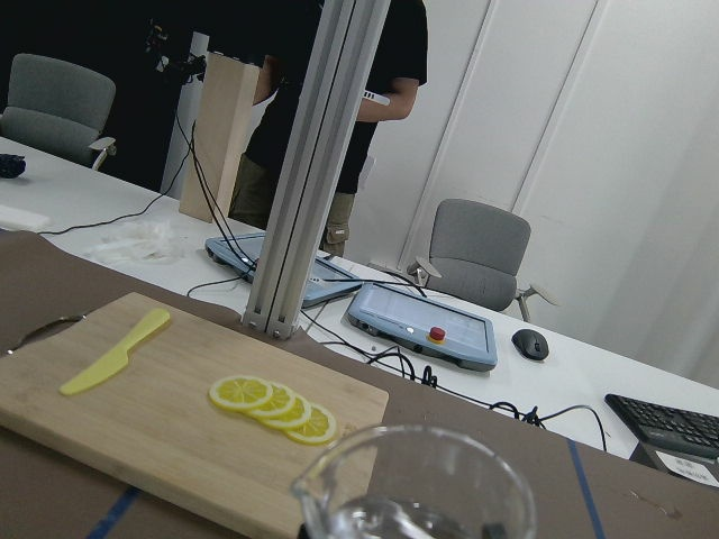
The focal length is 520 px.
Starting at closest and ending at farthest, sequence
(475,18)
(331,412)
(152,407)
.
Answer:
(152,407) < (331,412) < (475,18)

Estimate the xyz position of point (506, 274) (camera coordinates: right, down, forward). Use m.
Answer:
(0.608, 0.028, 2.174)

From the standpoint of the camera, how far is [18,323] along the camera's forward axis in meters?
0.53

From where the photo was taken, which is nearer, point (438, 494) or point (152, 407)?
point (438, 494)

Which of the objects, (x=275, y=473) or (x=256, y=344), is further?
(x=256, y=344)

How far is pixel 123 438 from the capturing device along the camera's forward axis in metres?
0.41

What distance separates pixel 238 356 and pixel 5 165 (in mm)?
945

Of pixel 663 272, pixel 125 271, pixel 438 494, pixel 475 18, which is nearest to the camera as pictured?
pixel 438 494

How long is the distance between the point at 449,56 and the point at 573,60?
1.710 ft

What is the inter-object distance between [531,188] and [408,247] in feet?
2.09

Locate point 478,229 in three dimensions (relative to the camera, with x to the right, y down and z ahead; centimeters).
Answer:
(47.5, -15.5, 210.7)

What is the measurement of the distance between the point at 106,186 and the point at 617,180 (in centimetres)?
206.5

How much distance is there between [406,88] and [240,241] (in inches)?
30.27

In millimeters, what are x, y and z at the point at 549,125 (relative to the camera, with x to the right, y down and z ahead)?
(832, -628, 2287)

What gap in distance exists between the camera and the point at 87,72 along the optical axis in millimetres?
2323

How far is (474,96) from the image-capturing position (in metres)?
2.31

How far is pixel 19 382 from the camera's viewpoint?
1.401ft

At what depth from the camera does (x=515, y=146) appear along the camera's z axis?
2.35 metres

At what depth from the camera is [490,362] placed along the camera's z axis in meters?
0.96

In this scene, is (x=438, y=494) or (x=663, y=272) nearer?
(x=438, y=494)

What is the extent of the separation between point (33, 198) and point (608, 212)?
2224 mm

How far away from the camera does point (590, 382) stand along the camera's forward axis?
108.7 cm

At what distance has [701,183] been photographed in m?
2.27
